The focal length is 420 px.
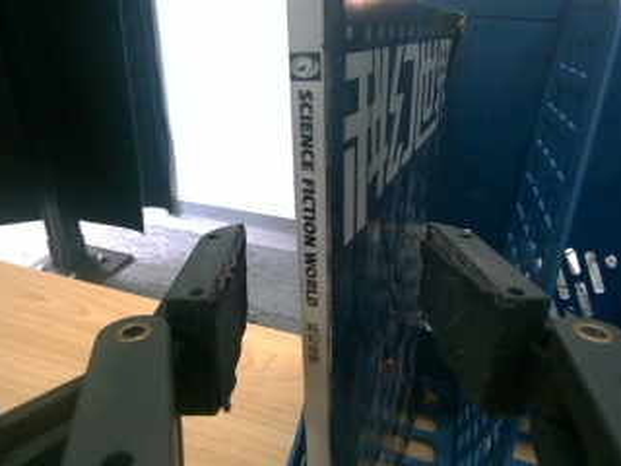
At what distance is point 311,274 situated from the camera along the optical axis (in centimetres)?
8.4

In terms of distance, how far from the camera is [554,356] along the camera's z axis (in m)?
0.065

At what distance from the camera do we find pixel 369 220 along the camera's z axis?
0.108 metres

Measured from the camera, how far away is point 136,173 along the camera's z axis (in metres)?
1.367

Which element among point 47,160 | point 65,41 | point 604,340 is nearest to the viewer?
point 604,340

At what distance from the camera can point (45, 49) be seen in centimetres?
121.5

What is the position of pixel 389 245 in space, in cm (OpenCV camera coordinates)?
(2.5, 0.4, 13.7)

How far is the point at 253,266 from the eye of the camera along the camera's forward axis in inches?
65.21

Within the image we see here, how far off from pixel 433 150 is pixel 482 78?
0.188ft

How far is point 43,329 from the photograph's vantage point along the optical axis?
369mm

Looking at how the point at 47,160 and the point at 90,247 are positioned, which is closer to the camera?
the point at 47,160

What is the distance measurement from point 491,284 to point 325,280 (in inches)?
1.20

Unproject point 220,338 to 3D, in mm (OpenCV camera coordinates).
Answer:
(-16, 19, 73)

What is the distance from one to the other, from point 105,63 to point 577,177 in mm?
1369

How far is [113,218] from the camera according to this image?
1.449m

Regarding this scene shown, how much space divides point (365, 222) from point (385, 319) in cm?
5.3

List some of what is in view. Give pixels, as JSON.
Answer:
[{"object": "magazine", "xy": [375, 195]}]

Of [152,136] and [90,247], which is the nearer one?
[90,247]
